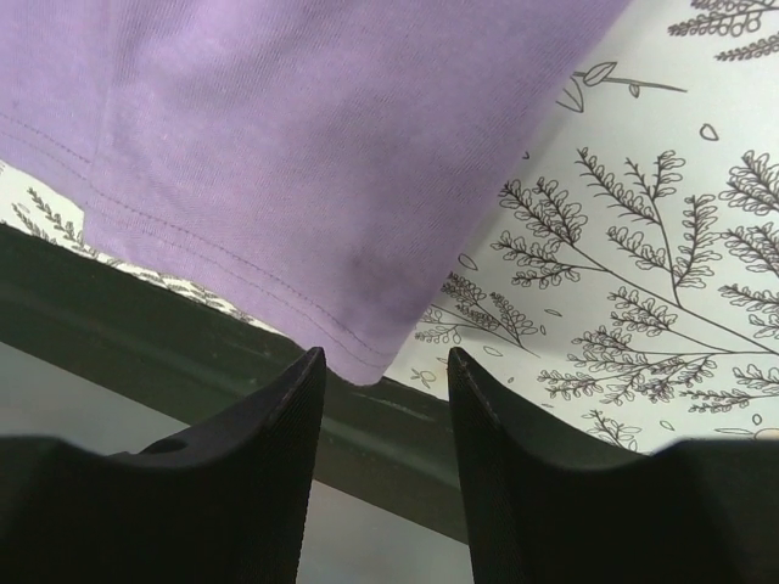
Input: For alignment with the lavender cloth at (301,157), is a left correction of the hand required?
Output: Yes.
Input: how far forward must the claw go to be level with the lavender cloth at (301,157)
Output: 1.2 inches.
